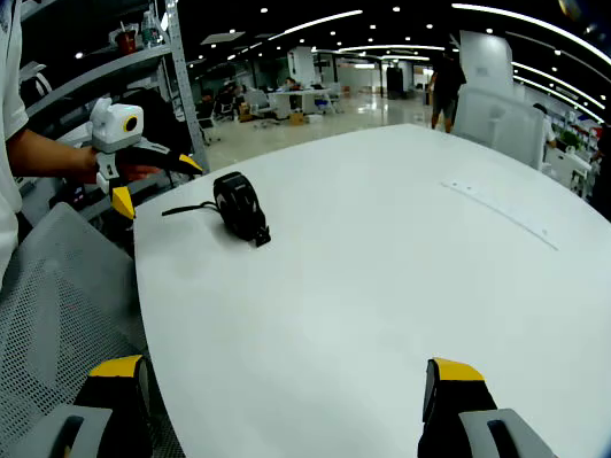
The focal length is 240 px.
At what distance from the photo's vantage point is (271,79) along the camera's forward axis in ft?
17.77

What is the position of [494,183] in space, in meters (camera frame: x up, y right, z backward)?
(0.106, 0.423, -0.416)

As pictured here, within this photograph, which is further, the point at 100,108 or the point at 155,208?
the point at 155,208

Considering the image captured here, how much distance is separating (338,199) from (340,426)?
1.088 ft

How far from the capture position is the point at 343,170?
1.683ft

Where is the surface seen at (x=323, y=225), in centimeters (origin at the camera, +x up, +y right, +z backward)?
(0.5, 2.5, -34.0)

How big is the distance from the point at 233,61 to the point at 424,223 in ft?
21.80

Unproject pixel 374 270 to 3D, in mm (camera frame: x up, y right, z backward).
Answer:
(-45, 78, -261)

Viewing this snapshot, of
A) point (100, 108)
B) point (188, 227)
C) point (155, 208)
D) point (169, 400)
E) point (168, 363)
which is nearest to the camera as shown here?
point (169, 400)

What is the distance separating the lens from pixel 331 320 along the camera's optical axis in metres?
0.22

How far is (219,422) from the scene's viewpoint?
13.8cm

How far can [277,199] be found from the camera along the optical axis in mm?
433

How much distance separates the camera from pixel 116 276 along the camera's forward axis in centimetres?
27.7

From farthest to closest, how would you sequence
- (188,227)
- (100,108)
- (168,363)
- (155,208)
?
(155,208) > (188,227) > (100,108) > (168,363)

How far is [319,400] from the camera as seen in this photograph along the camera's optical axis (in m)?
0.16

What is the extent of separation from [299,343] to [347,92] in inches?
253.96

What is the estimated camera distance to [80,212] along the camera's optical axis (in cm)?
80.6

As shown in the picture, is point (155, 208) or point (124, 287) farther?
point (155, 208)

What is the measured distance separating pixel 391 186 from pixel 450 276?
0.23m

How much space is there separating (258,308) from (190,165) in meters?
0.23

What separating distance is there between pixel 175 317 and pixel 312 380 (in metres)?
0.16

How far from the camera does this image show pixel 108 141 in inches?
9.32

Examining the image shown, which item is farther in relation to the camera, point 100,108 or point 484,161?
point 484,161
